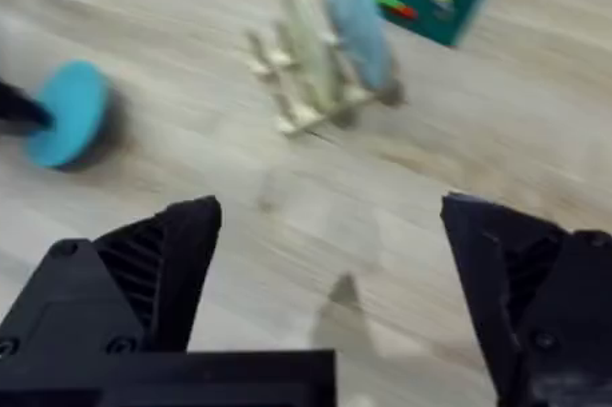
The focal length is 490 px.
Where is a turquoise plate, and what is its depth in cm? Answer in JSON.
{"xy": [68, 108], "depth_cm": 49.8}
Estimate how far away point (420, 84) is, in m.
0.477
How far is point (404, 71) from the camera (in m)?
0.484
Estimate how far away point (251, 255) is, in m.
0.446
